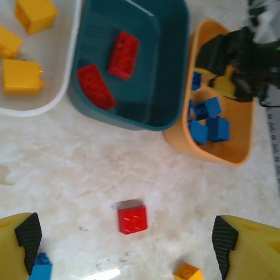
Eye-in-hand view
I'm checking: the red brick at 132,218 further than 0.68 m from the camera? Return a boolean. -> false
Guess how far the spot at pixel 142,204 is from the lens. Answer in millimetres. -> The camera is 354 mm from the spot at pixel 142,204.
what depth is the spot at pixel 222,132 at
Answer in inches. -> Estimated at 16.8 in.
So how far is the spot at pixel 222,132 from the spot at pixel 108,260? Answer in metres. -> Approximately 0.289 m.
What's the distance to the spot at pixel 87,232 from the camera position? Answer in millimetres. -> It's roughly 301 mm from the lens.
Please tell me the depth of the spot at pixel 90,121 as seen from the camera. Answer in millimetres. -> It's 327 mm away.
